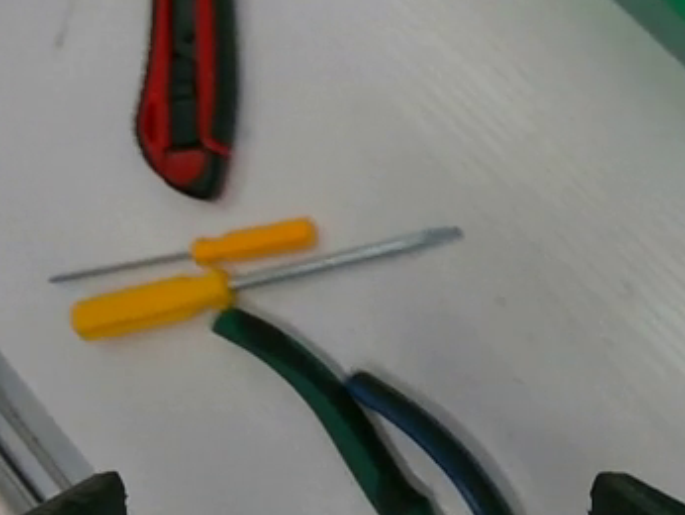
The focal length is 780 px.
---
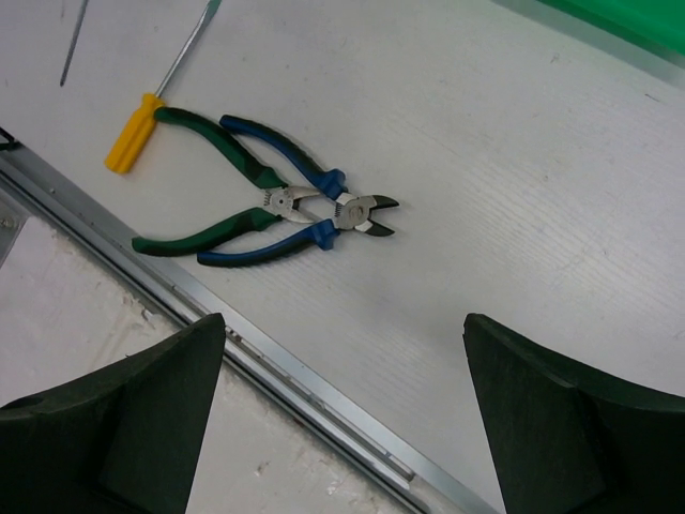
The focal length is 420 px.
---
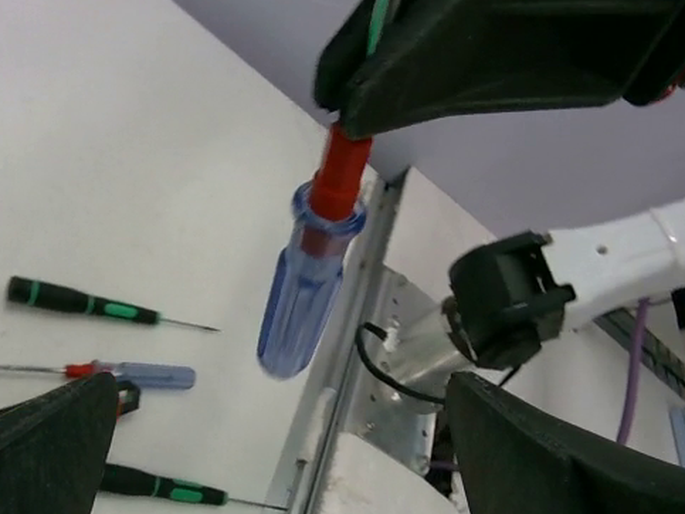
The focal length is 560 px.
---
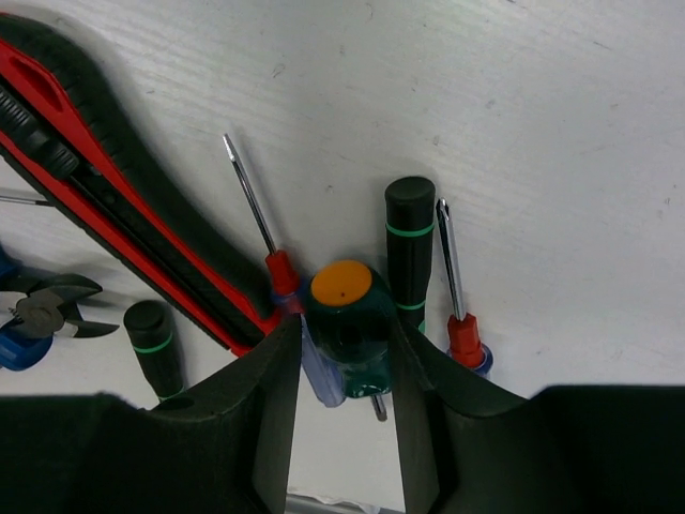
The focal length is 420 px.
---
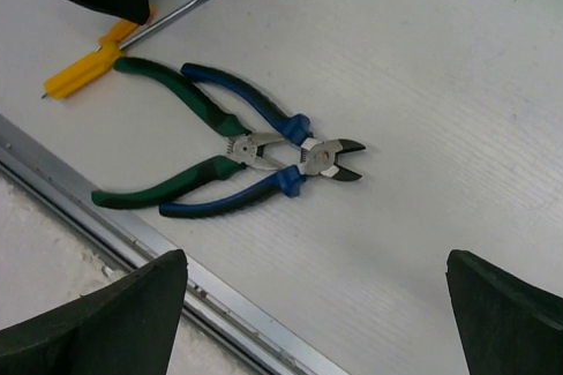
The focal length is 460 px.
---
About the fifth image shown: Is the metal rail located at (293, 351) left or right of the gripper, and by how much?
left 0.6 inches

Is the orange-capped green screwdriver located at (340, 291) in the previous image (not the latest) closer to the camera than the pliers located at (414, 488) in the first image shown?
yes

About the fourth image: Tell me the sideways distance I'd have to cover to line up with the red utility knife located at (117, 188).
left 2.8 inches

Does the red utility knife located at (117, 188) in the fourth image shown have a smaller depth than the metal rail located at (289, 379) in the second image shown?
yes

